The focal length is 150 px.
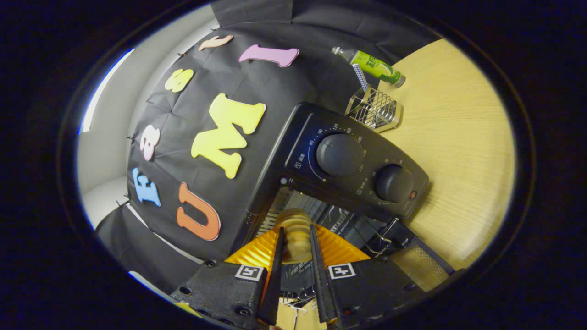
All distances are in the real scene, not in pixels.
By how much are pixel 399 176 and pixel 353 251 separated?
7.9 centimetres

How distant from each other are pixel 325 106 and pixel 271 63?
0.364 metres

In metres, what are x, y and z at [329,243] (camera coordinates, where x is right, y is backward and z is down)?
(0.026, -0.105, 0.066)

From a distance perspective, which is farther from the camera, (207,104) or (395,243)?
(207,104)

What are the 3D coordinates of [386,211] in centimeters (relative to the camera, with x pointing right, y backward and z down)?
(9.2, -12.9, 4.8)

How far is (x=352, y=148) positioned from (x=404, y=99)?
1.070ft

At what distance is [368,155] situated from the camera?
111 mm

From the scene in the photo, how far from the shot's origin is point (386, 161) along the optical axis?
0.114m

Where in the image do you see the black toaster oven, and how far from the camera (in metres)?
(353,160), 0.103 metres

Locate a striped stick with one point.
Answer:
[360,77]

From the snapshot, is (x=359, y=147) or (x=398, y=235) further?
(x=398, y=235)

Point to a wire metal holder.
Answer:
(377, 110)

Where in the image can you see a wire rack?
[380,239]

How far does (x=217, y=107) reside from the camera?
0.590 m

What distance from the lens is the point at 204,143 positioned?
598 mm

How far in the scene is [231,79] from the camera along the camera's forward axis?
0.570m

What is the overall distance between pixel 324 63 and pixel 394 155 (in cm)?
66.1

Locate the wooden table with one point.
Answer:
(454, 137)

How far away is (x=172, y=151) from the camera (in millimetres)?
633

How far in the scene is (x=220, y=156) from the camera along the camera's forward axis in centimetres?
57.8

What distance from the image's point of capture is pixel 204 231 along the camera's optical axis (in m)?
0.604

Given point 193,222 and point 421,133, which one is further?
point 193,222
